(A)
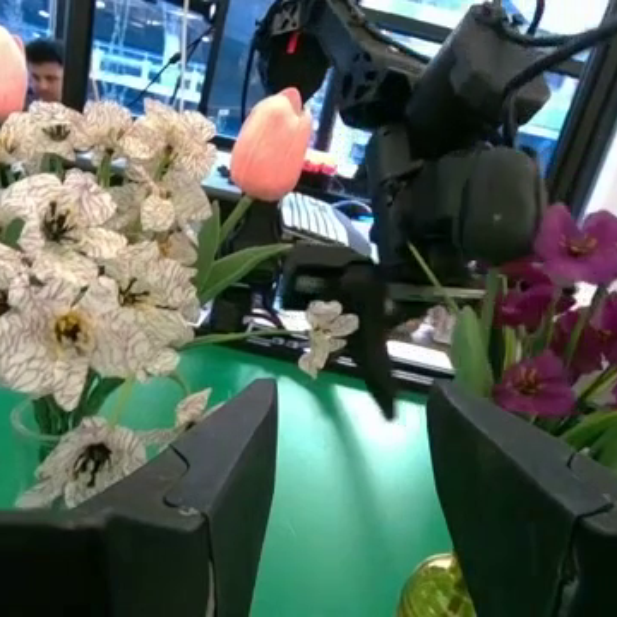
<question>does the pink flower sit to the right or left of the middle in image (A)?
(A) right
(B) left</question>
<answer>(A)</answer>
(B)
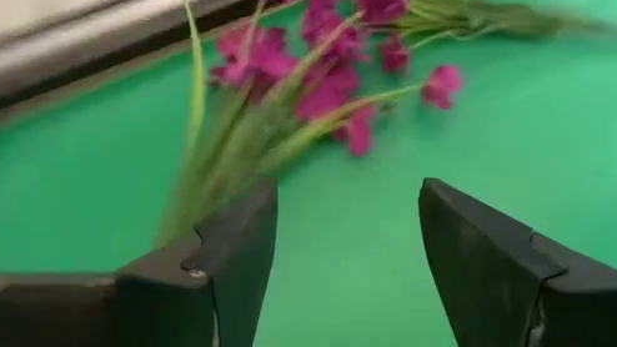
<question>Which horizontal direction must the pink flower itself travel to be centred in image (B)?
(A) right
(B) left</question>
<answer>(B)</answer>
